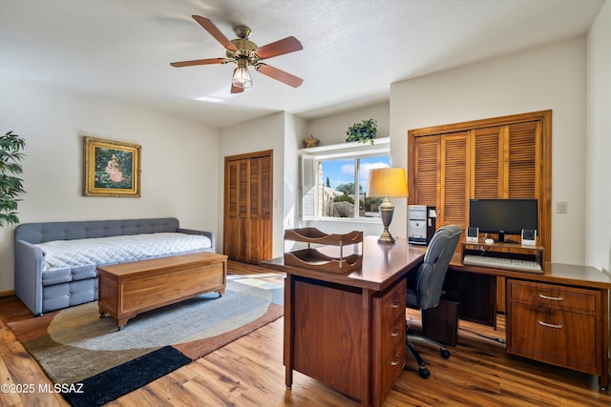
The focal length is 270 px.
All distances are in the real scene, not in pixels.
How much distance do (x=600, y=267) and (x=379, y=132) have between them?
3.01 metres

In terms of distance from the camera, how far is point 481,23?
2.33 m

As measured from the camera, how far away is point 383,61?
2979 mm

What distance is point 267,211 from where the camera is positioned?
5000 mm

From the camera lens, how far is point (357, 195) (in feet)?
15.4

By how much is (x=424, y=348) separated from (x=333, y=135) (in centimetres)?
366

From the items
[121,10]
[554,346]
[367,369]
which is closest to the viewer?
[367,369]

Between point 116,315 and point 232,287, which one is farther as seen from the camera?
point 232,287

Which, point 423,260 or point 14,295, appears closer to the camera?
point 423,260

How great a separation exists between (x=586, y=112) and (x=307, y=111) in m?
3.44

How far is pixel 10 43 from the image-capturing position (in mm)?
2641

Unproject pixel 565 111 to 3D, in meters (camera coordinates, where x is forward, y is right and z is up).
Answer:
(2.58, 2.45, 0.86)

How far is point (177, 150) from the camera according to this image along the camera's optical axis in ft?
16.8

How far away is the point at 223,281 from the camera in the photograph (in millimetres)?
3340

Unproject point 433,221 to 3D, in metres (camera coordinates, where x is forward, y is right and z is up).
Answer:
(2.72, 1.27, -0.18)

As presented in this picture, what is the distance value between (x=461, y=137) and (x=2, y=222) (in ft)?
18.0

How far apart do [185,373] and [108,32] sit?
2.92 meters

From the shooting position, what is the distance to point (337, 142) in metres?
4.89

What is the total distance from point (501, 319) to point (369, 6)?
314cm

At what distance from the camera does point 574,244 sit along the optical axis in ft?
8.38

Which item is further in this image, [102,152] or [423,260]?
[102,152]

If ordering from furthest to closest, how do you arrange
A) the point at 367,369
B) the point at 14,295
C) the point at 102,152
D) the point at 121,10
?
1. the point at 102,152
2. the point at 14,295
3. the point at 121,10
4. the point at 367,369

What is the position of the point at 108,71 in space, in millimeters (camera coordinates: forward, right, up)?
(3244, -2329, 1557)
